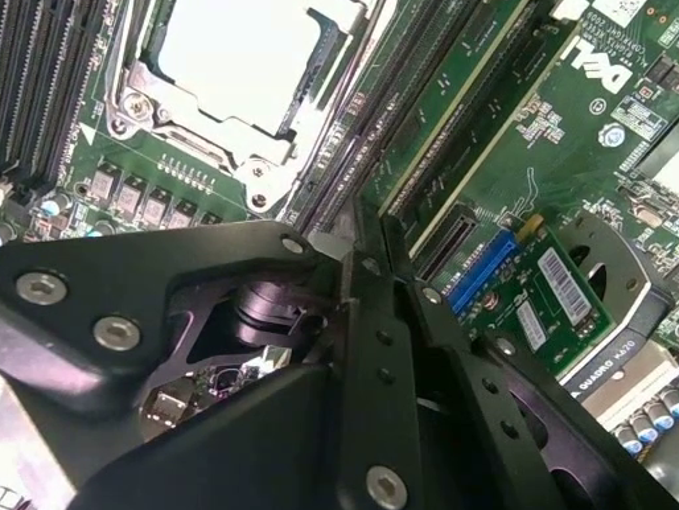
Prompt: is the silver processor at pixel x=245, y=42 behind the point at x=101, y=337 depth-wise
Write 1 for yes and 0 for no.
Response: 1

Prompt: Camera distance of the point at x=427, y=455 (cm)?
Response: 8.4 cm

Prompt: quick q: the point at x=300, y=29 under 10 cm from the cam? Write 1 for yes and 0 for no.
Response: 0

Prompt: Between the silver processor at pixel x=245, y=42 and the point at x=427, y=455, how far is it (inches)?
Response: 5.2 in

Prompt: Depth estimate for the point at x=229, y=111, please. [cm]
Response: 17.5 cm

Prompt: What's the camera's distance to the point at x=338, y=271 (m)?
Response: 0.129 m

